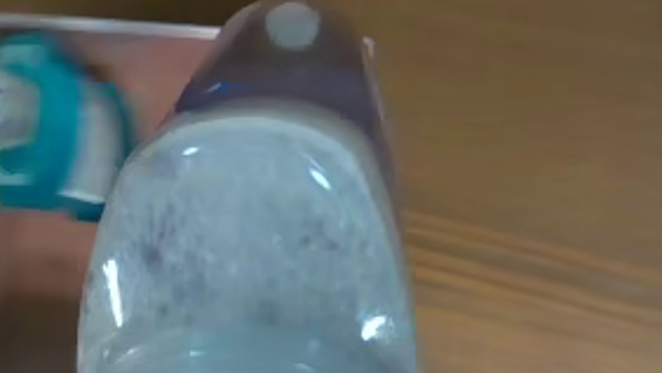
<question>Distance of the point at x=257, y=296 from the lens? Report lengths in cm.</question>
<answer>It's roughly 9.0 centimetres from the lens.</answer>
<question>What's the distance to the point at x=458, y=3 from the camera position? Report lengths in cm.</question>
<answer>Close to 44.1 centimetres.</answer>
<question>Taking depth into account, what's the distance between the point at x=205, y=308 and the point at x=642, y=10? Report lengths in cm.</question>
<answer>Close to 40.4 centimetres.</answer>
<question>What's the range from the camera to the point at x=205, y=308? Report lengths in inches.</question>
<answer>That's 3.5 inches.</answer>
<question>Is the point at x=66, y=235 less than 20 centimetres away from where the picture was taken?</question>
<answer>no</answer>
